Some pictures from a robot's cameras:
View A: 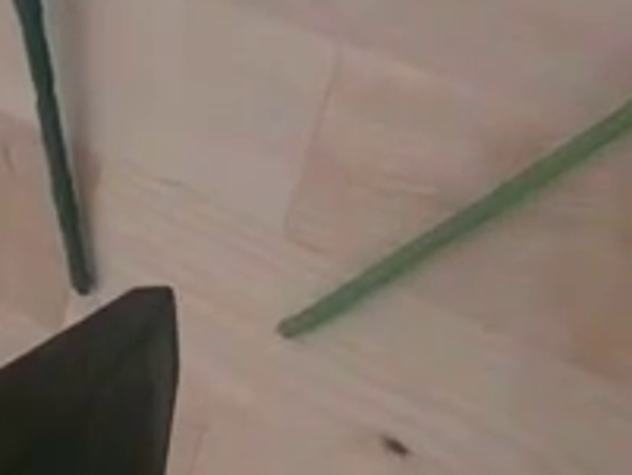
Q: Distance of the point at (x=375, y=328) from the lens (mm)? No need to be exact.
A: 233 millimeters
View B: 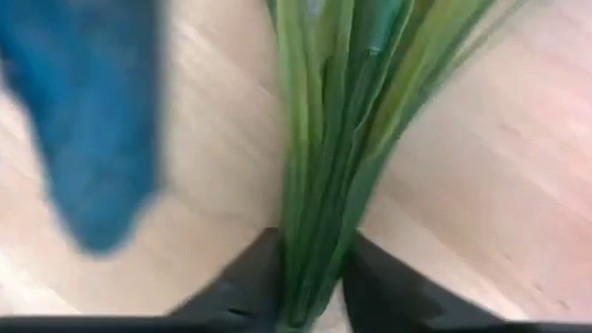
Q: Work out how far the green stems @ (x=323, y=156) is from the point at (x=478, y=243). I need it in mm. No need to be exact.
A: 54 millimeters
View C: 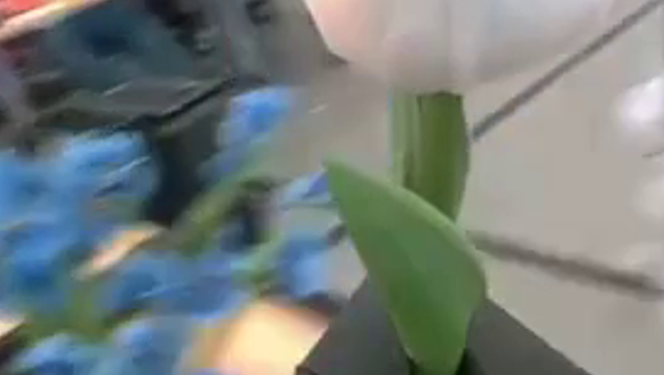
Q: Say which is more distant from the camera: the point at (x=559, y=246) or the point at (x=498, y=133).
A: the point at (x=498, y=133)
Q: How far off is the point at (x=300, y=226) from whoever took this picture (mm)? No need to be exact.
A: 370 millimeters
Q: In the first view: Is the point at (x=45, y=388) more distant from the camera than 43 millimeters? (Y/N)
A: Y
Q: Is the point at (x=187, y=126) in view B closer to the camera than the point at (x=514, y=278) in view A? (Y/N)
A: Y
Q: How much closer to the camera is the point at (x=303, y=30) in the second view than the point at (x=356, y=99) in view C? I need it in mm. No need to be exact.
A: 3434 millimeters
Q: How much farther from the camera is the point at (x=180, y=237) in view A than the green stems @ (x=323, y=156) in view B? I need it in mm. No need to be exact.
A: 161 millimeters
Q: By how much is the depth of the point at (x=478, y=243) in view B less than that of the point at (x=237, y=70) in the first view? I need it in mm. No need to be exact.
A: 135 millimeters
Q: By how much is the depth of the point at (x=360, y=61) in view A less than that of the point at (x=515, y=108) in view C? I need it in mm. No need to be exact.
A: 2866 millimeters
